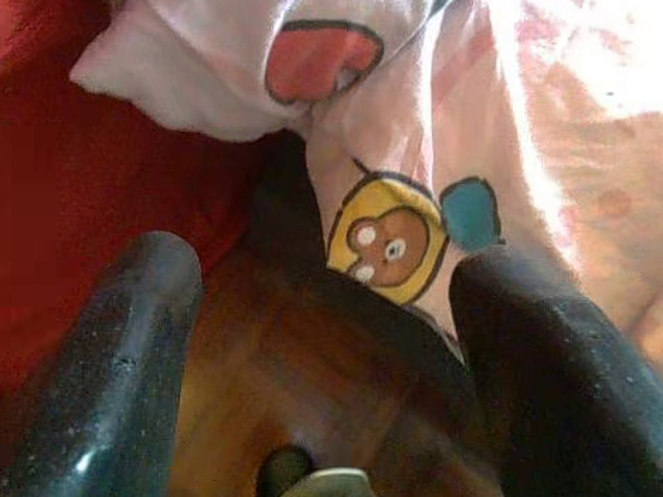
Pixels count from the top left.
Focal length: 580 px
What is the distance between the camera and point [225, 300], in cm? approximately 66.1 cm
Estimate, in the real 3D scene, the distance from point [369, 281] to point [537, 307]. Measure in cm. approximately 23.1 cm
For this image, determine the depth of point [548, 57]. Measure in cm. approximately 27.9 cm
Any idea how far point [190, 105] is from point [189, 285], in cm? approximately 19.5 cm
What is the depth value of point [537, 307], in cm? approximately 7.9 cm
How much more depth does point [190, 105] have than point [189, 285], in cm? approximately 17.5 cm
camera to point [369, 281] distance pls
Measure in cm. approximately 31.0 cm
How far into the scene is point [454, 77], counting from the camera, in cm? approximately 27.6 cm
